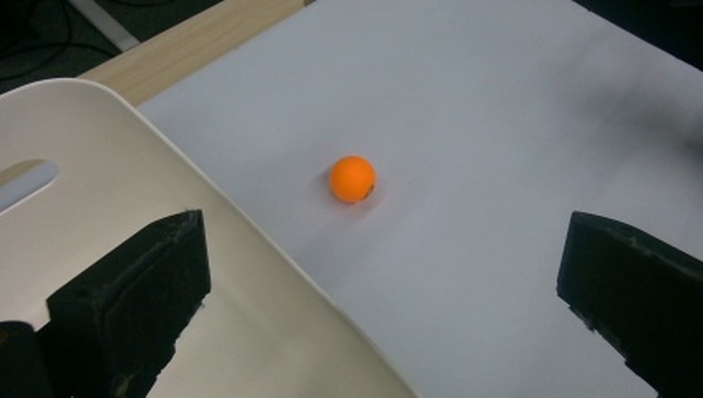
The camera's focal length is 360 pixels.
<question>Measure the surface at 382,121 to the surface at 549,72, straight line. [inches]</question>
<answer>They're about 9.0 in apart.</answer>
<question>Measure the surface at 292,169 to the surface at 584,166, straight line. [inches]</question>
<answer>They're about 12.0 in apart.</answer>
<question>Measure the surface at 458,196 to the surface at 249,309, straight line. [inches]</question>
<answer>They're about 8.5 in apart.</answer>
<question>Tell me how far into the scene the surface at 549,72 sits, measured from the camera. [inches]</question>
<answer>That's 17.3 in.</answer>
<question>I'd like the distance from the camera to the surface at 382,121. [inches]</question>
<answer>I'd say 15.1 in.</answer>
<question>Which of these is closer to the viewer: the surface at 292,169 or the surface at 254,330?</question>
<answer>It's the surface at 254,330.</answer>
